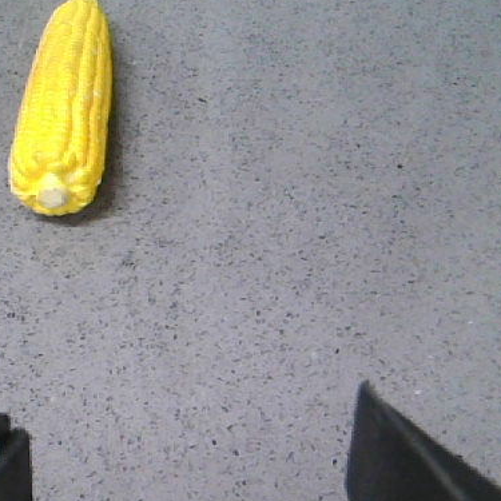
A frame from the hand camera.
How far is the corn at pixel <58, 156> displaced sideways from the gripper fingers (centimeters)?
Left 6.1 centimeters.

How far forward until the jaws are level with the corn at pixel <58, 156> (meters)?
0.224 meters.

